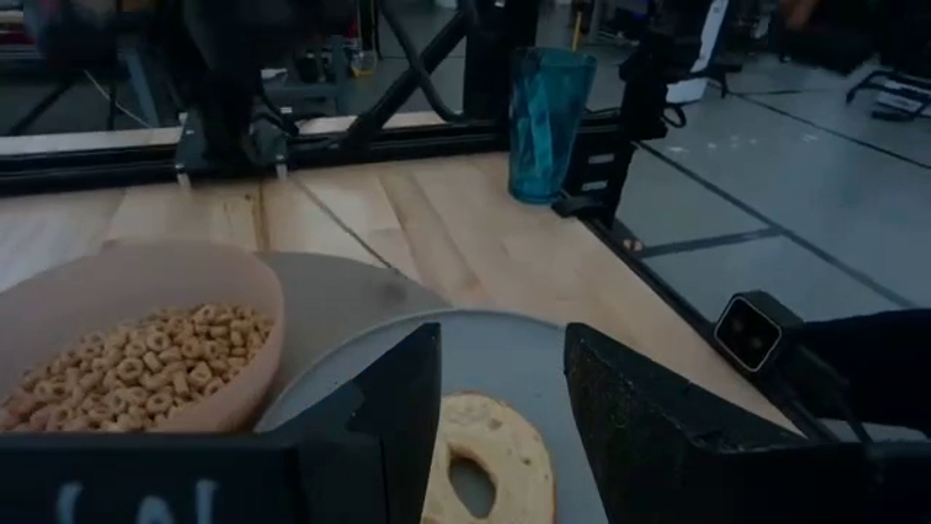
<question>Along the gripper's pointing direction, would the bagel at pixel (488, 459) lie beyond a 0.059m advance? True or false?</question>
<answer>true</answer>
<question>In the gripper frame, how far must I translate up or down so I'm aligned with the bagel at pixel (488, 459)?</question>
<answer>down 0.136m</answer>
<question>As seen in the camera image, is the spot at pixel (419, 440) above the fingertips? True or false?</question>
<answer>false</answer>
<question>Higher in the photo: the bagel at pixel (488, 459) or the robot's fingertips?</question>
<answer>the robot's fingertips</answer>
